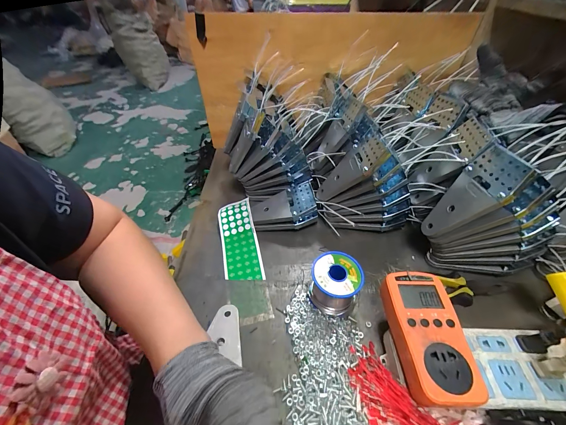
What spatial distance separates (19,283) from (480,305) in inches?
20.28

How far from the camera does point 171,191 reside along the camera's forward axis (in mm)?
1814

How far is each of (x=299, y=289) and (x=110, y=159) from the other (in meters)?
2.586

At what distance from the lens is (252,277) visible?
0.385m

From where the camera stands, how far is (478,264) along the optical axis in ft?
1.227

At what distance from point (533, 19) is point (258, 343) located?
0.693 meters

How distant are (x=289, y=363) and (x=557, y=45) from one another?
0.712 metres

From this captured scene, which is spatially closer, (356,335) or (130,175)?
(356,335)

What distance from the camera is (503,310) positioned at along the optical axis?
1.155 ft

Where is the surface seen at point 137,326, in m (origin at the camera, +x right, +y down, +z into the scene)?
(-0.144, 0.113, 0.243)

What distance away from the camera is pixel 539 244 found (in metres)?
0.335

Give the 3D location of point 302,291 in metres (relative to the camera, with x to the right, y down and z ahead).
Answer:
(0.028, 0.116, 0.365)

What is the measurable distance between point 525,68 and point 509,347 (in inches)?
20.77

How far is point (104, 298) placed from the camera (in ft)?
0.862

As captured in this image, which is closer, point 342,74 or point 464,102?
point 464,102

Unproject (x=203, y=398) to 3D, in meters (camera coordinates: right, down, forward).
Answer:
(-0.057, 0.134, 0.177)

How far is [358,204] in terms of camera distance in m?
0.410

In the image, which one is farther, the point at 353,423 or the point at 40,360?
the point at 353,423

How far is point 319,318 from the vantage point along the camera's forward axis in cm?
33.3

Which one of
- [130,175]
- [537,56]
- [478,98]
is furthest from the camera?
[130,175]

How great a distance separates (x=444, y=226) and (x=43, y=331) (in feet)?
1.444

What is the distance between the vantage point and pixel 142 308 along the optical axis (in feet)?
0.822

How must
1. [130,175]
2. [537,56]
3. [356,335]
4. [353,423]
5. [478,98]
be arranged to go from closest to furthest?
[353,423] → [356,335] → [478,98] → [537,56] → [130,175]
